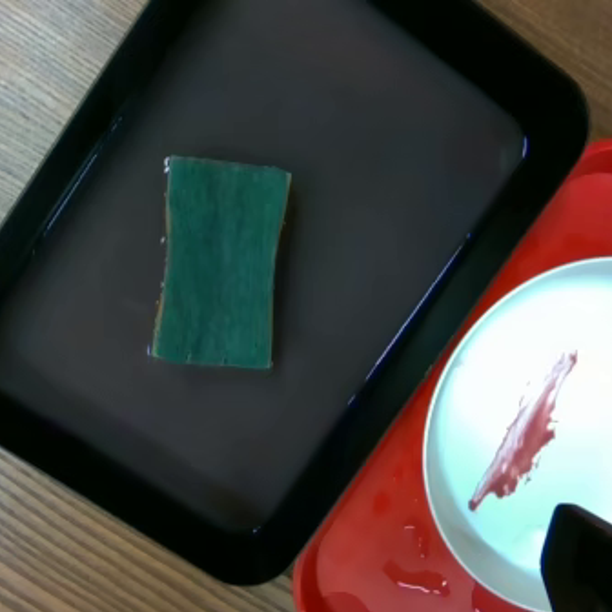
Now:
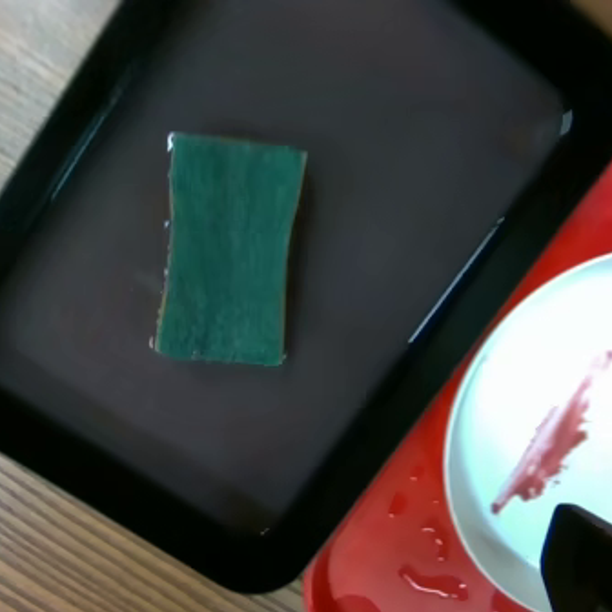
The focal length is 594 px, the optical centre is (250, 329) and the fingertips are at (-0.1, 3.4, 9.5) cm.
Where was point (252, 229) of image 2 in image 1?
[242, 243]
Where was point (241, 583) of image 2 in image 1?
[233, 576]
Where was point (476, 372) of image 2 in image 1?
[449, 375]
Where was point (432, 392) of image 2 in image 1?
[409, 393]
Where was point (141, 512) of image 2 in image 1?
[138, 512]
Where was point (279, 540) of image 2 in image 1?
[269, 535]
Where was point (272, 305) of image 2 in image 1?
[260, 312]
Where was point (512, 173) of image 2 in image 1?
[478, 193]
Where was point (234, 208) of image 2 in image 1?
[225, 224]
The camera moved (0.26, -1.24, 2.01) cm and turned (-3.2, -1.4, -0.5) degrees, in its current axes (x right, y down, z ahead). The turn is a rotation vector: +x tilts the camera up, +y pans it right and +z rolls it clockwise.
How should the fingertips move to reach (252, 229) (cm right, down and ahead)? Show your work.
Same point in image 1: (242, 243)
Lens distortion: small
Without the rotation = (242, 243) rotated by (3.2, 1.4, 0.5) degrees = (257, 209)
Shift in y = 209 − 229 = -20 px
Pixels from centre = 209 − 329 = -120 px
Depth = (focal length × move down − pixels from centre × move ahead) / shift = (594 × (-1.24) − (-120) × 2.01) / (-20) = (-736.56 − (-241.2)) / (-20) = -495.36 / (-20) = 24.8 cm
Right of the camera = (x − centre x) × depth / focal length = (252 − 250) × 24.8 / 594 = 0.1 cm
Down from the camera = (y − centre y) × depth / focal length = (229 − 329) × 24.8 / 594 = -4.2 cm
Offset = (right, down, depth) − fingertips = (0.1, -4.2, 24.8) − (-0.1, 3.4, 9.5) = (0.2, -7.6, 15.3) cm
Between the fingers? no
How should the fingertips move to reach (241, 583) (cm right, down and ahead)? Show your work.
Same point in image 1: (233, 576)
Lens distortion: small
Without the rotation = (233, 576) rotated by (3.2, 1.4, 0.5) degrees = (246, 538)
Shift in y = 538 − 583 = -45 px
Pixels from centre = 538 − 329 = 209 px
Depth = (focal length × move down − pixels from centre × move ahead) / shift = (594 × (-1.24) − 209 × 2.01) / (-45) = (-736.56 − 420.09) / (-45) = -1156.65 / (-45) = 25.7 cm
Right of the camera = (x − centre x) × depth / focal length = (241 − 250) × 25.7 / 594 = -0.4 cm
Down from the camera = (y − centre y) × depth / focal length = (583 − 329) × 25.7 / 594 = 11.0 cm
Offset = (right, down, depth) − fingertips = (-0.4, 11.0, 25.7) − (-0.1, 3.4, 9.5) = (-0.3, 7.6, 16.2) cm
Between the fingers? no
